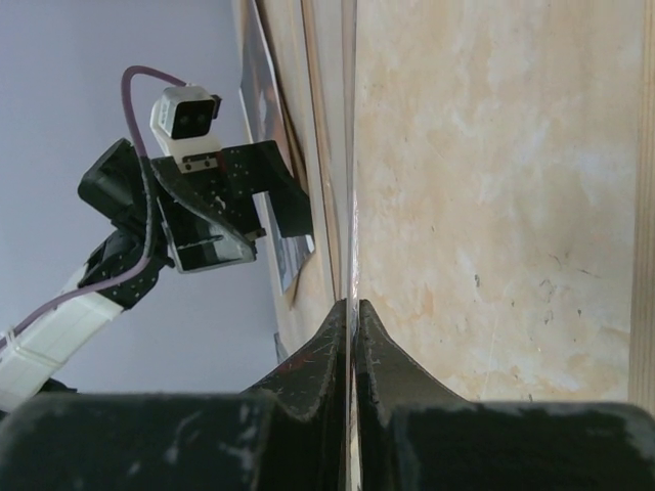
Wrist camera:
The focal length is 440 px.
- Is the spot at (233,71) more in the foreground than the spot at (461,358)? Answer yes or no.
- no
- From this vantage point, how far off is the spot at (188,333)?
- roughly 96 cm
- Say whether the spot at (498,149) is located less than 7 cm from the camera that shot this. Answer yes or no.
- no
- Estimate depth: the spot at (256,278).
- roughly 97 cm
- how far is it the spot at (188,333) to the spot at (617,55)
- roughly 95 cm
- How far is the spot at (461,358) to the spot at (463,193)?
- roughly 9 cm
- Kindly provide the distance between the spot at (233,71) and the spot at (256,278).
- roughly 43 cm
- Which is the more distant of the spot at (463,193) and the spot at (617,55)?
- the spot at (463,193)
